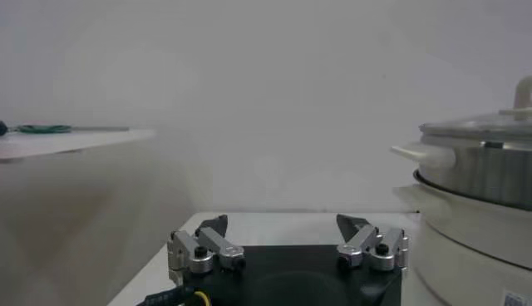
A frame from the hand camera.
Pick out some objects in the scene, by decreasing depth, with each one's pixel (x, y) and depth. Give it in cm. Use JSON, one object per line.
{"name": "green handled screwdriver", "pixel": [27, 129], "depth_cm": 46.0}
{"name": "white electric cooker", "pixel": [472, 193], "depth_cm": 28.4}
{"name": "white shelf", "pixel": [15, 145], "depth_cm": 27.6}
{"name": "metal steamer pot", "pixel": [488, 158], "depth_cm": 26.7}

